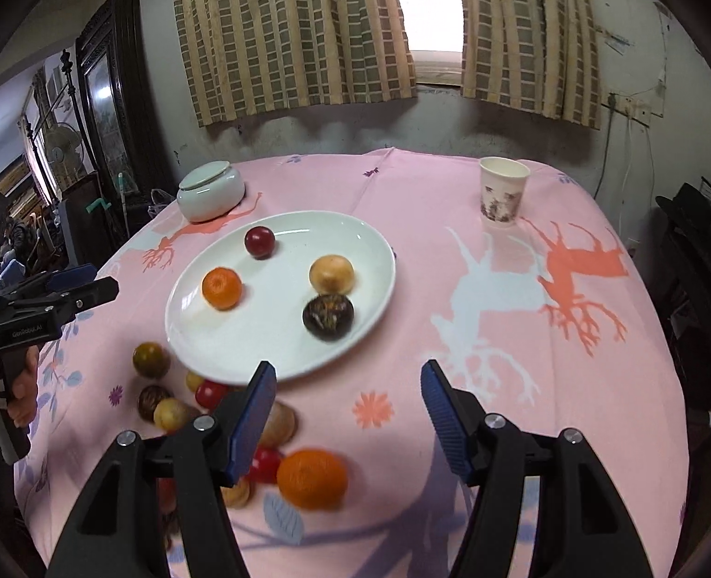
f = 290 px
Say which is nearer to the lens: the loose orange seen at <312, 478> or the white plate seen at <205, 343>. the loose orange
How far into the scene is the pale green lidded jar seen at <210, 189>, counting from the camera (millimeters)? 438 millimeters
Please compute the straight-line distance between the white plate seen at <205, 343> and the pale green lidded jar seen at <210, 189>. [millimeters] 308 millimeters
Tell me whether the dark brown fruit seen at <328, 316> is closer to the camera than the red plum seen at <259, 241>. yes
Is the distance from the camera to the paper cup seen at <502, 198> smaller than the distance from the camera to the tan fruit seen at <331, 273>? no
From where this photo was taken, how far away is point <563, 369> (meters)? 0.193 meters
